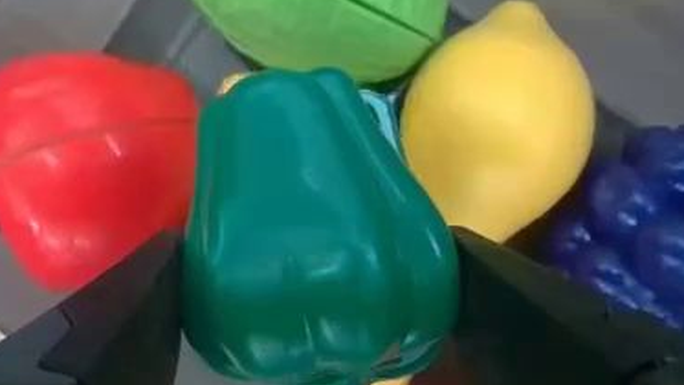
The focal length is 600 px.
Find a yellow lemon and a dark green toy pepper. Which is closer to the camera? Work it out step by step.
Yellow lemon: at (497, 118), depth ≈ 13.1 cm
Dark green toy pepper: at (312, 248), depth ≈ 8.3 cm
Compare the depths: 8.3 < 13.1
Closer to the camera: dark green toy pepper
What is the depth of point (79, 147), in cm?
13.1
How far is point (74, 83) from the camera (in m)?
0.135
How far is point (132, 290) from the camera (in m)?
0.079
